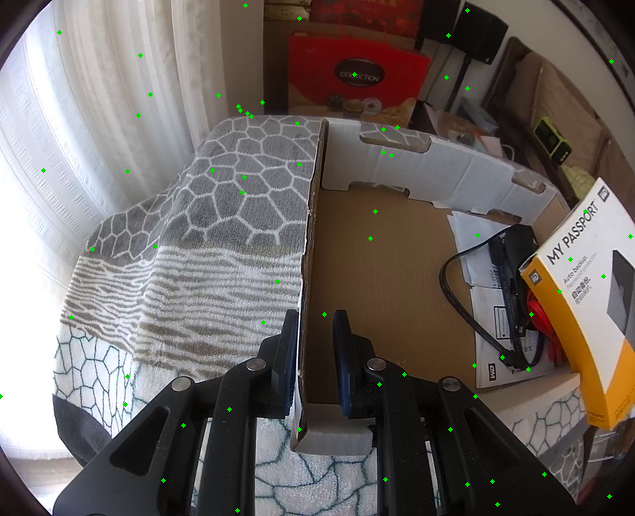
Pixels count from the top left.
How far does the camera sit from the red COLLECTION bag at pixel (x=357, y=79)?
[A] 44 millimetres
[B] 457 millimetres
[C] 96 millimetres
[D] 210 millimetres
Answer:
B
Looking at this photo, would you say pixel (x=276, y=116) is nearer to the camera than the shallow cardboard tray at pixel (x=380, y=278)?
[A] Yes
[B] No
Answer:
B
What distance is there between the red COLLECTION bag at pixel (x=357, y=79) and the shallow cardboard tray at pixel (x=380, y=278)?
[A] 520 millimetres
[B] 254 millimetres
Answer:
A
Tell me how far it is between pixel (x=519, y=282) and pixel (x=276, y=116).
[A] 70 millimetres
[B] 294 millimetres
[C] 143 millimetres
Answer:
B
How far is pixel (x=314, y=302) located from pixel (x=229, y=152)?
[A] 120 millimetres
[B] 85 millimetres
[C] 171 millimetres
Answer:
C
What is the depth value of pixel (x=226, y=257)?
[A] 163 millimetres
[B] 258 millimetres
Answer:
A
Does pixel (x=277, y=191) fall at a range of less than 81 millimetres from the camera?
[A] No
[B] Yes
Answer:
A
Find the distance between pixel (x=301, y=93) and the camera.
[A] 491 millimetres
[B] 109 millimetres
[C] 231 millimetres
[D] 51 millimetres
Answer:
A
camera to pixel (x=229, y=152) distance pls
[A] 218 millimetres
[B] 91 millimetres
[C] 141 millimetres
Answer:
A
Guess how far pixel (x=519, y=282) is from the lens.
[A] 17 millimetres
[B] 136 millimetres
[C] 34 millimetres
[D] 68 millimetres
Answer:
B
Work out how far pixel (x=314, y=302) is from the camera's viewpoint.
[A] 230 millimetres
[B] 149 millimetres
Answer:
B
